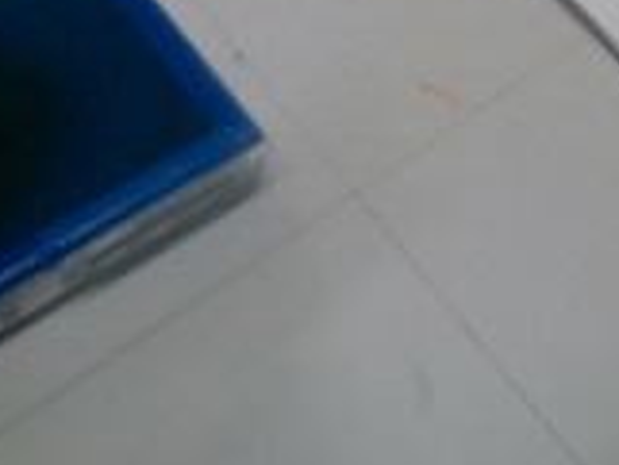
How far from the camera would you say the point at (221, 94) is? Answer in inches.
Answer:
about 7.8 in
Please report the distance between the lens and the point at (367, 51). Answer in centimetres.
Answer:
about 23.4 cm
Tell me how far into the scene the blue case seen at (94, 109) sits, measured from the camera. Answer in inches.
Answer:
about 7.6 in
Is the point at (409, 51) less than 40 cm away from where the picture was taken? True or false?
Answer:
true
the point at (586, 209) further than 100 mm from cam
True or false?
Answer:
true
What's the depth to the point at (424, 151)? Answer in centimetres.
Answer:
about 22.5 cm
